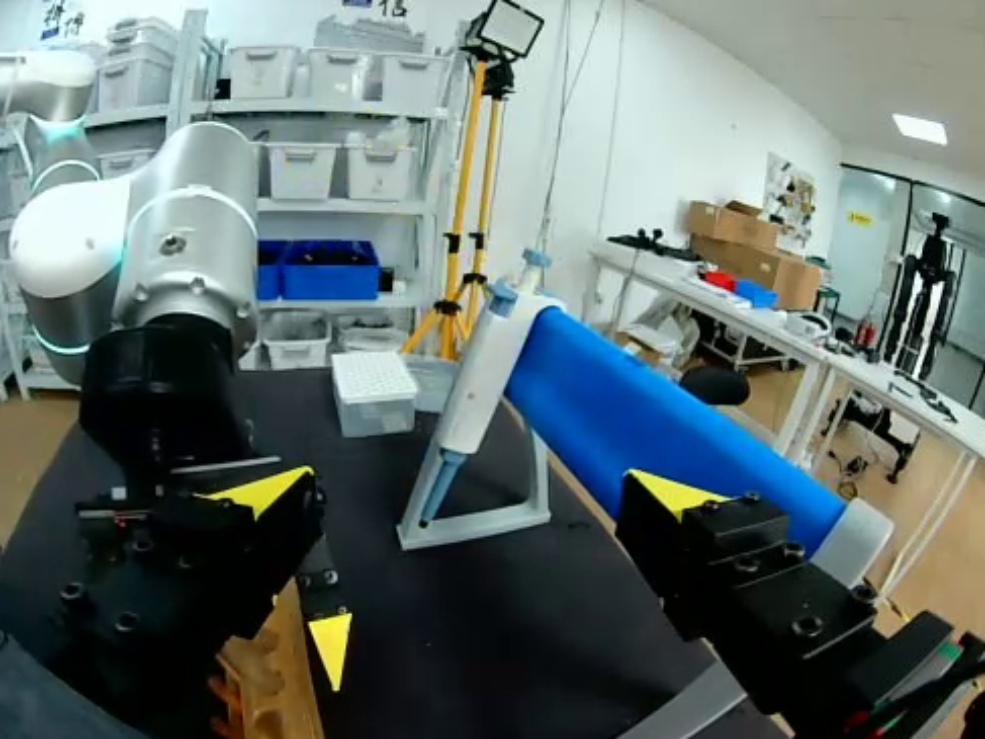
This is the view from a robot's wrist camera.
**What is the depth value of the blue pipette?**
10.5 inches

**How far should the jaws open to grab the white tip box?**
4.4 inches

